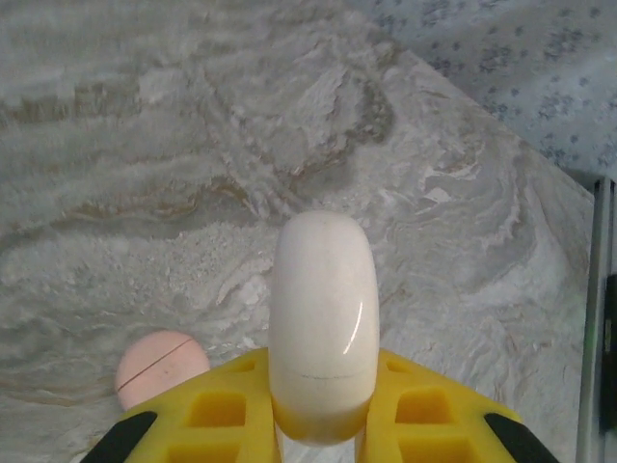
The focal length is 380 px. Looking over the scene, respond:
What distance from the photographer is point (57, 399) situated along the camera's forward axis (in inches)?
7.77

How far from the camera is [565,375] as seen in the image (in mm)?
343

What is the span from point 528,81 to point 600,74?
0.282ft

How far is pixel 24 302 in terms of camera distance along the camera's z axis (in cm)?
21.3

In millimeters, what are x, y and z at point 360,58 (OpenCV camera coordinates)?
(60, -222, 482)

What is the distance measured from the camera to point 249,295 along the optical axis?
26.6 cm

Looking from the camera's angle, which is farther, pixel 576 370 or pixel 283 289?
pixel 576 370

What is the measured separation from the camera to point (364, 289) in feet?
0.219

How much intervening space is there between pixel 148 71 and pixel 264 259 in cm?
20.4

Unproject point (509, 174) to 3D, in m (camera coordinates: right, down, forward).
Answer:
(0.250, -0.074, 0.479)

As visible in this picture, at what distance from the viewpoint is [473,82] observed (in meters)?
0.603

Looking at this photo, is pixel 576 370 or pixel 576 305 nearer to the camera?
pixel 576 370

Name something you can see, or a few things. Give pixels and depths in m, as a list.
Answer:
- white puck (323, 323): 0.062 m

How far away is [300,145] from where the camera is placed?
361 millimetres

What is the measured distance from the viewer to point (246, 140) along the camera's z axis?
1.110 ft

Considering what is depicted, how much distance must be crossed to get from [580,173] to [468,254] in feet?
1.236

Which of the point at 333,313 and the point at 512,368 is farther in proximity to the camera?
the point at 512,368

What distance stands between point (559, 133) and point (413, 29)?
0.282m
